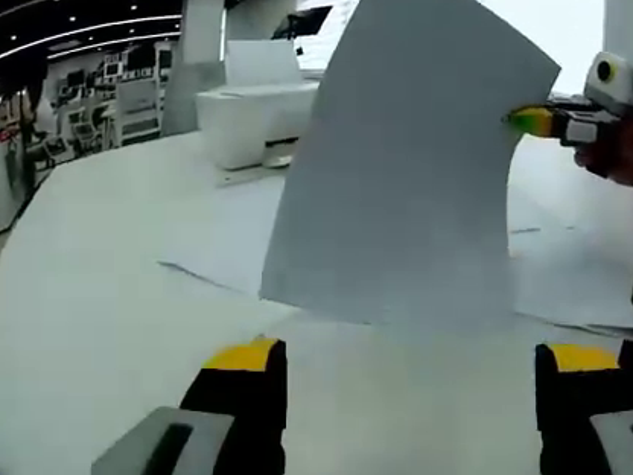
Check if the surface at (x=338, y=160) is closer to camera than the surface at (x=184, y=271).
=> Yes
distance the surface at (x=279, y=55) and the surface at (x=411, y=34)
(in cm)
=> 73
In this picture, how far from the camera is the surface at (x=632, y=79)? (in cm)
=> 17
